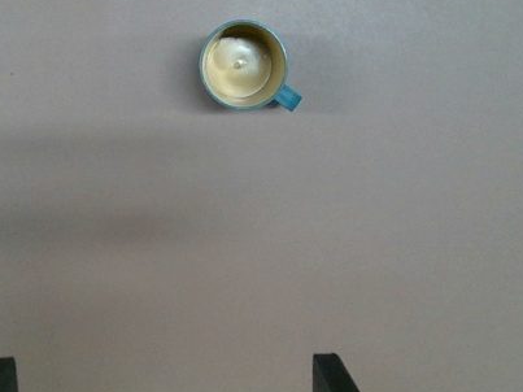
How much must you move, and which ways, to put your fingers on the cup? In centimeters, please. Answer in JSON. Use signs: + is right and down and forward. -> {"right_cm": 6.3, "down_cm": -13.8, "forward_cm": 40.8}
